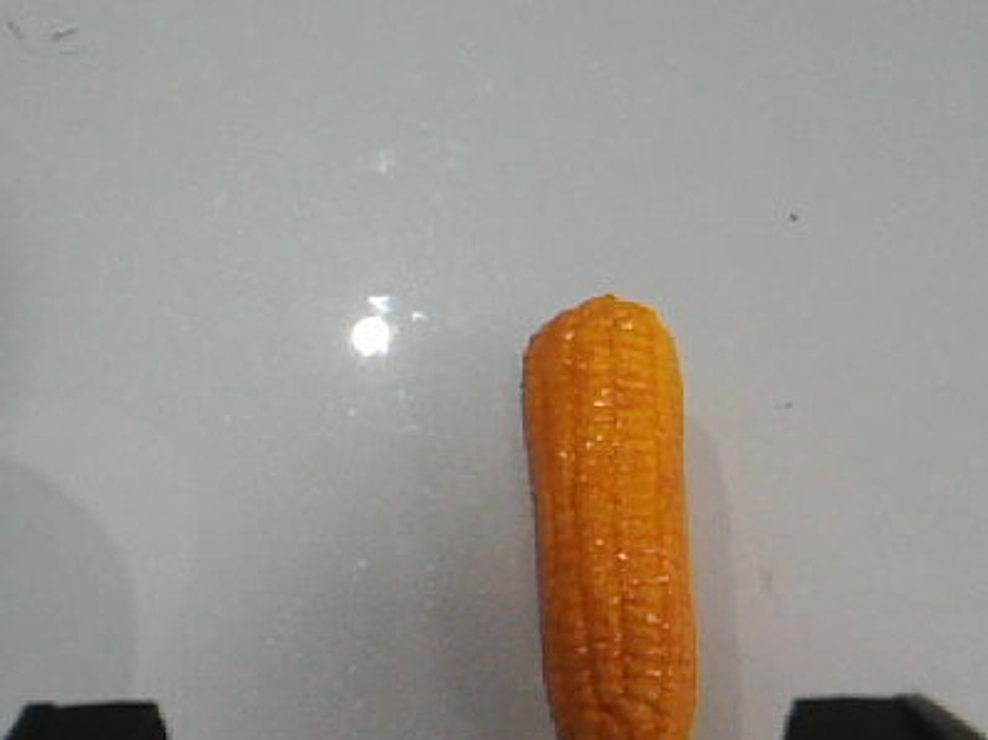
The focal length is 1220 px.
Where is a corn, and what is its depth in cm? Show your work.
Position in the image: (600, 372)
Edge pixels: (538, 561), (686, 550)
Size in pixels = √((686 − 538)² + (561 − 550)²) = 148 px
True size ≈ 3.7 cm
Depth = focal length × true size ÷ size in pixels = 1220 × 3.7 ÷ 148 = 30.5 cm
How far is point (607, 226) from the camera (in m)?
0.391
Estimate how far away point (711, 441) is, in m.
0.355
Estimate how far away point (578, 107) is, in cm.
41.2
